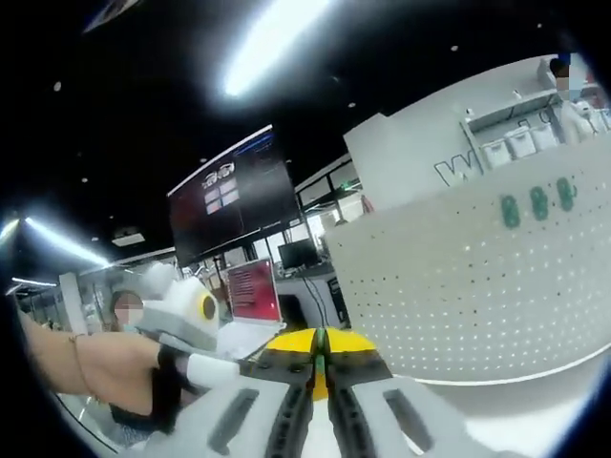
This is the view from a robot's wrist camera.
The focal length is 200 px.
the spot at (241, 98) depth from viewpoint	170 cm
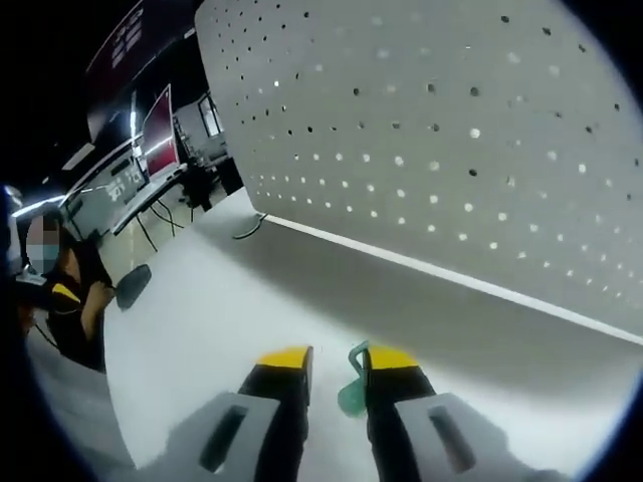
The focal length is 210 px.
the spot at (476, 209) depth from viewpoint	12 cm
